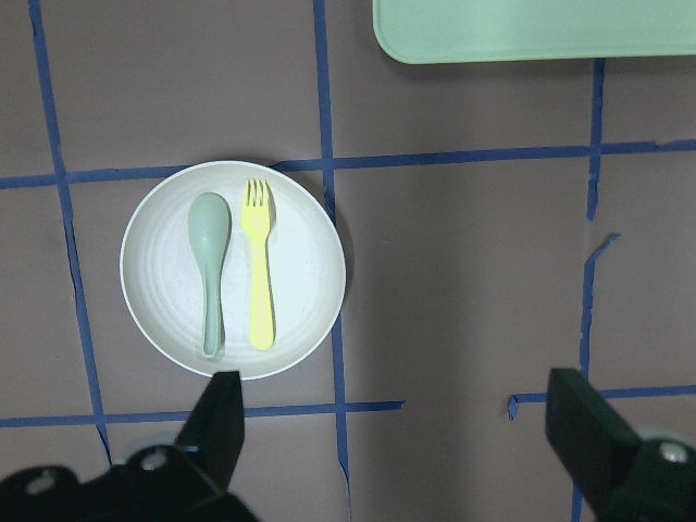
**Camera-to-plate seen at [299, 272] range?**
The camera's distance to the plate seen at [299, 272] comes out to 47.5 centimeters.

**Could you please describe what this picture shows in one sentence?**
A robot gripper's dark fingers are seen above a grey surface marked with a grid of blue tape, where a white plate holds a green spoon and a yellow fork, and part of a pale green tray is visible at the top.

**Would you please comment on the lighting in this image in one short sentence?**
The lighting is fairly soft and even, with some gentle shadows on the surface.

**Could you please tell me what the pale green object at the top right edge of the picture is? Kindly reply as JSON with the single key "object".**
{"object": "tray"}

